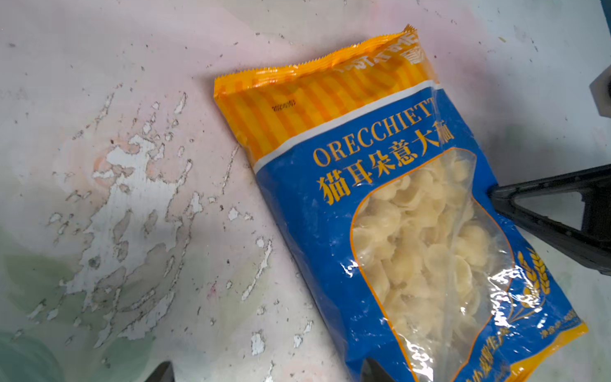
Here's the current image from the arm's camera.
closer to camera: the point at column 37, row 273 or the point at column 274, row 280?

the point at column 37, row 273

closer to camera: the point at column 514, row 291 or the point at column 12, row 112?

the point at column 12, row 112

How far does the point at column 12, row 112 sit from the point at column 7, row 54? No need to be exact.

3 cm

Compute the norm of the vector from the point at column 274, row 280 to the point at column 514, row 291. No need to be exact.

17 cm

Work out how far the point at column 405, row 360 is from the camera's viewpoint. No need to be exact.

17 cm

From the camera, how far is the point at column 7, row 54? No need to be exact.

14 cm

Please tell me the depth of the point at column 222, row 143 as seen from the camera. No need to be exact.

19 cm

